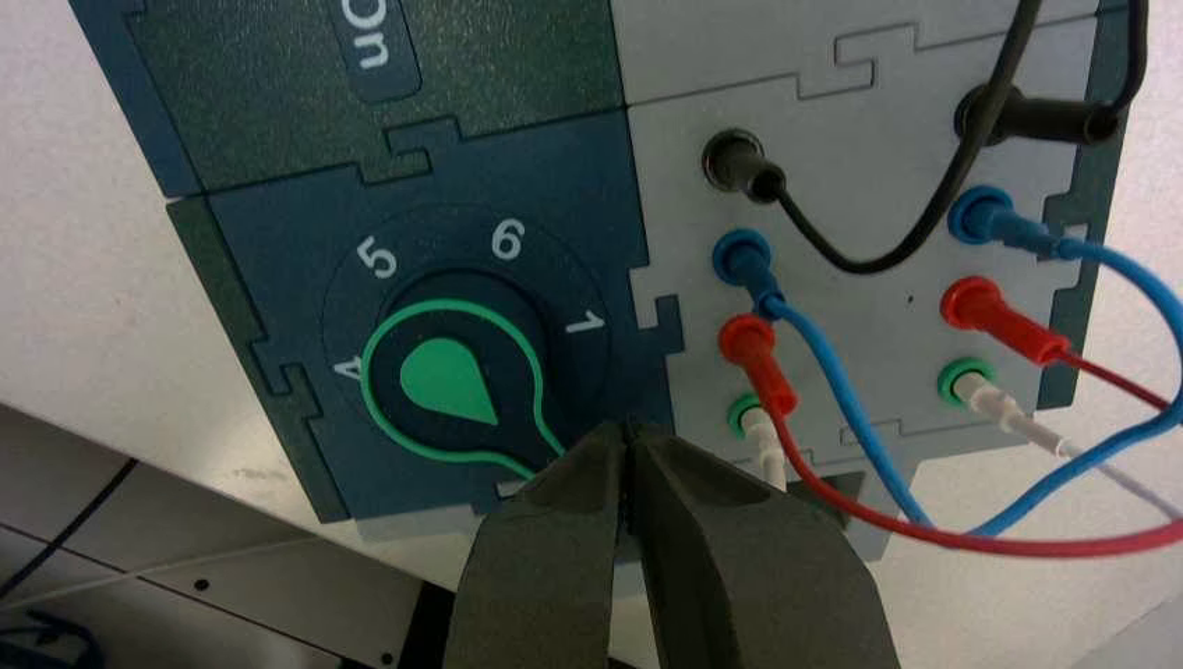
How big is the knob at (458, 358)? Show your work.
Physical size ≈ 4.6 cm
Opposite edges: (455, 270), (463, 463)
Size in pixels = √((463 - 455)² + (463 - 270)²) = 193 px
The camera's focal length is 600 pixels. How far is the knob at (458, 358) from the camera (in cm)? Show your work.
Depth = focal length · physical size / size in pixels = 600 · 4.6 / 193 = 14.3 cm
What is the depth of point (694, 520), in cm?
8.3
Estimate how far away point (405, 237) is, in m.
0.140
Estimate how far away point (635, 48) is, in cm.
12.4
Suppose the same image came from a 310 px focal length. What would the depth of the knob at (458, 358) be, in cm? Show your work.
Depth = focal length · physical size / size in pixels = 310 · 4.6 / 193 = 7.4 cm
